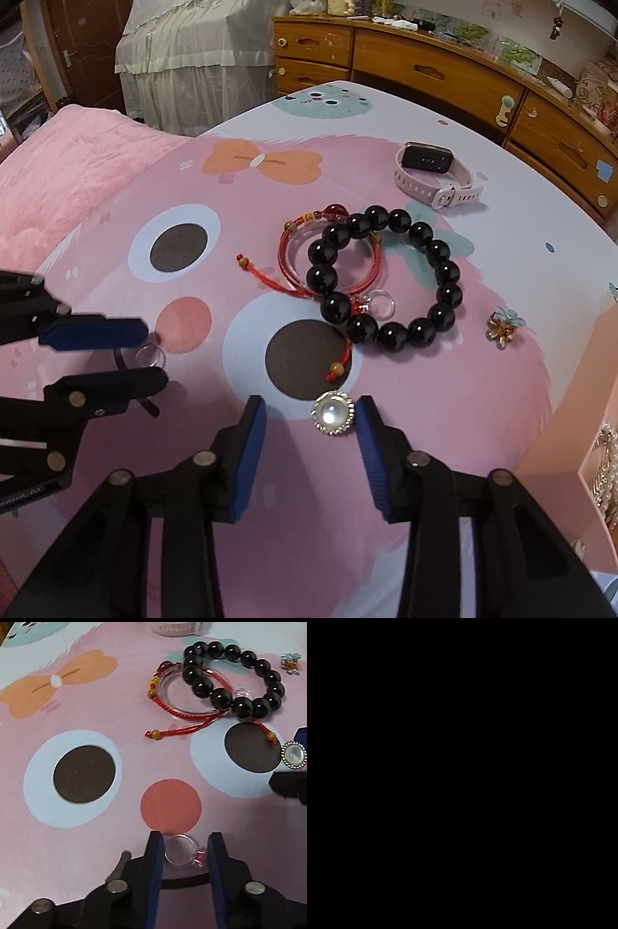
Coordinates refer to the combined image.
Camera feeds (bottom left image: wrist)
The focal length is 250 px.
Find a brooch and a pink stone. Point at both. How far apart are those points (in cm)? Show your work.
Brooch: at (294, 754), depth ≈ 16.0 cm
Pink stone: at (181, 850), depth ≈ 12.9 cm
Offset across the image ≈ 9.6 cm
Depth offset = 16.0 − 12.9 = 3.1 cm
Straight-line distance = √(offset across the image² + depth offset²) = √(9.6² + 3.1²) = 10.1 cm
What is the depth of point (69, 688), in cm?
18.1
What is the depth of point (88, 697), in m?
0.18
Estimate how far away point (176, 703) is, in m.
0.18
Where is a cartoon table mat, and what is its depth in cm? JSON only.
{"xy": [86, 714], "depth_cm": 16.9}
